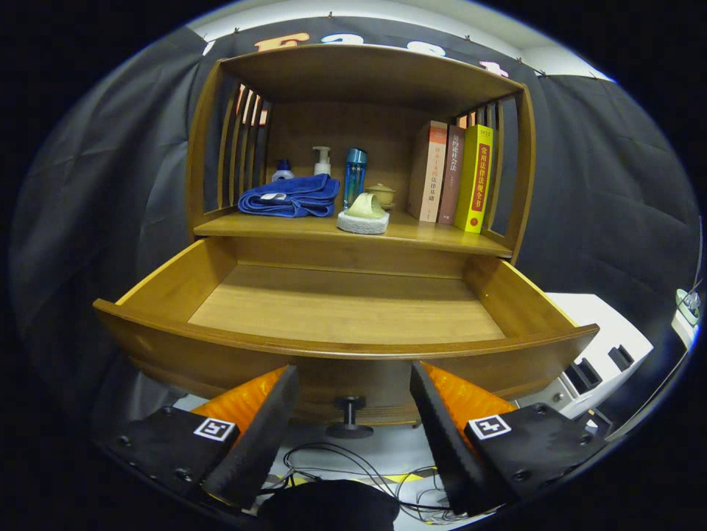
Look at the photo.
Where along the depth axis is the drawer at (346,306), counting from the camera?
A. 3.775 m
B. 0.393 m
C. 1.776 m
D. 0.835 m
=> B
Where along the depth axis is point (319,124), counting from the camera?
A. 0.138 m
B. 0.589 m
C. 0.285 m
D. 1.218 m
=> B
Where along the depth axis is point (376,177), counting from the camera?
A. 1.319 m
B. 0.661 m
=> B
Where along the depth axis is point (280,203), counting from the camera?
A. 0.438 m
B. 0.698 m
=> A
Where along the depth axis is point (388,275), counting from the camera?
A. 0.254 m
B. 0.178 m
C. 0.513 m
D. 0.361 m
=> C
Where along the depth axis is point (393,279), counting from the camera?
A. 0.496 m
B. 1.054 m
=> A
